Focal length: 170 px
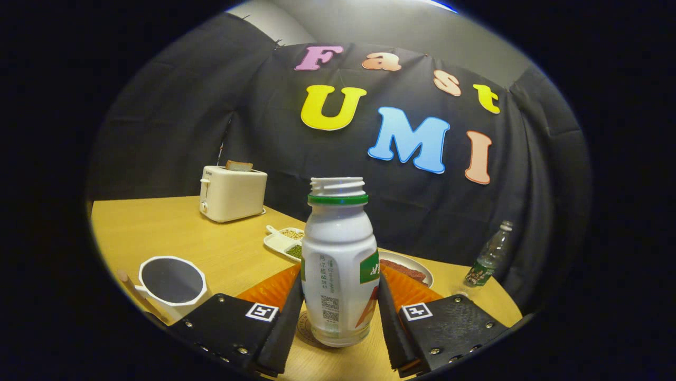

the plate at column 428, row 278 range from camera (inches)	12.8
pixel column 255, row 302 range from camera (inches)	2.9
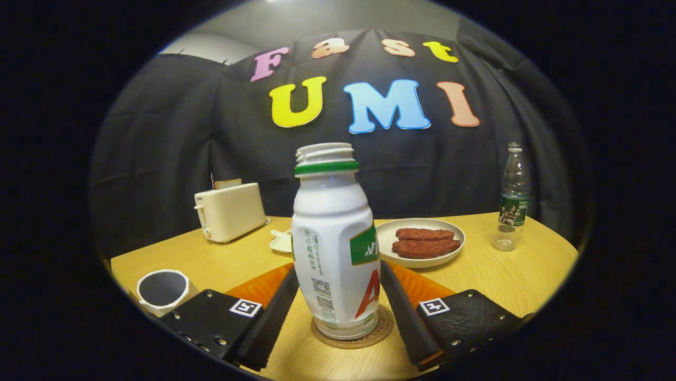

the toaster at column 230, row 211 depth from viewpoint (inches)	18.6
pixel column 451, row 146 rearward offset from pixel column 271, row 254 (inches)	9.4
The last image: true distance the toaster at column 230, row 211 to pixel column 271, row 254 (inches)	9.6
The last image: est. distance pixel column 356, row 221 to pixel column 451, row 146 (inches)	28.6
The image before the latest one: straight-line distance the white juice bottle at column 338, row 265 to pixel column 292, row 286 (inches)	1.6
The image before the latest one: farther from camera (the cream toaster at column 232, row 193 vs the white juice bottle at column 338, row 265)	cream toaster
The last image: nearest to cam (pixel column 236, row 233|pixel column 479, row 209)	pixel column 236, row 233
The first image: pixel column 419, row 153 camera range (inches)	27.3
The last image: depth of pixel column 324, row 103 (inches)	28.4
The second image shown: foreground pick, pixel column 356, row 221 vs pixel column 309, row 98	pixel column 356, row 221
